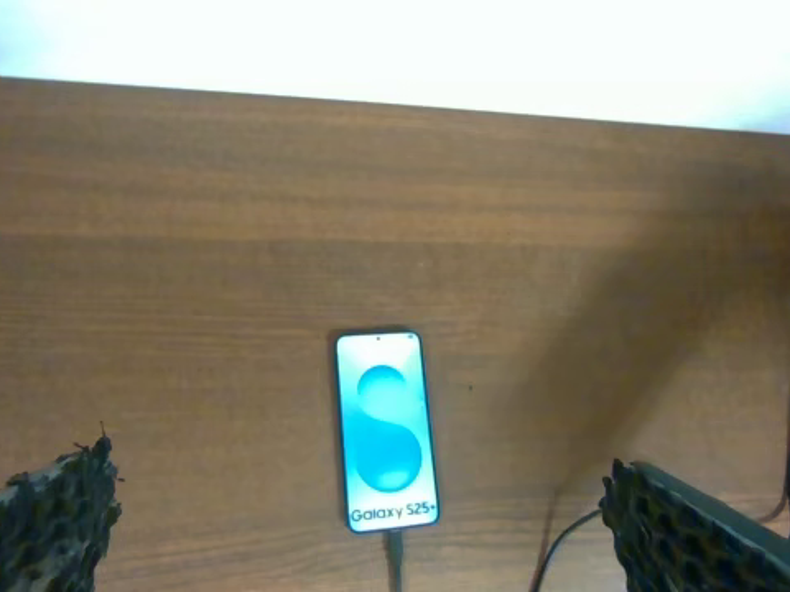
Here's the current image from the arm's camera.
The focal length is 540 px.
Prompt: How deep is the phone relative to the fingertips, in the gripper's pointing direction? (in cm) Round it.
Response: approx. 28 centimeters

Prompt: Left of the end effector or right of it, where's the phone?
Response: right

